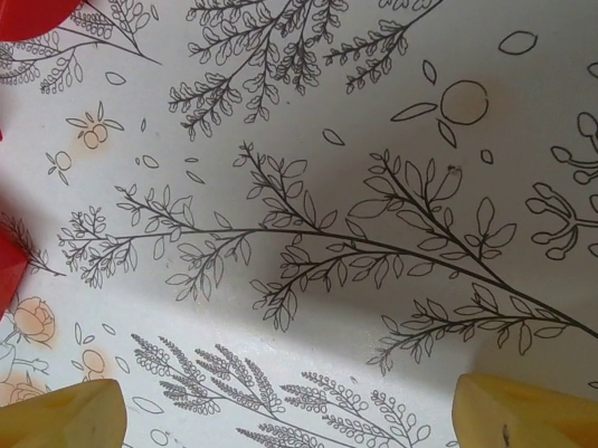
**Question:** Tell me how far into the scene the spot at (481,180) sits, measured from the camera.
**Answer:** 0.091 metres

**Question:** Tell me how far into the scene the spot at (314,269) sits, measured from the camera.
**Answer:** 0.107 metres

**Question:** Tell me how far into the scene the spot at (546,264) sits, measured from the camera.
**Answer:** 0.090 metres

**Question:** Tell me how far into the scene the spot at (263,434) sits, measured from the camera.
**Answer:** 0.122 metres

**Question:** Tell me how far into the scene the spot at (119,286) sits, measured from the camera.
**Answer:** 0.128 metres

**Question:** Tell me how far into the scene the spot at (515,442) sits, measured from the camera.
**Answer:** 0.071 metres

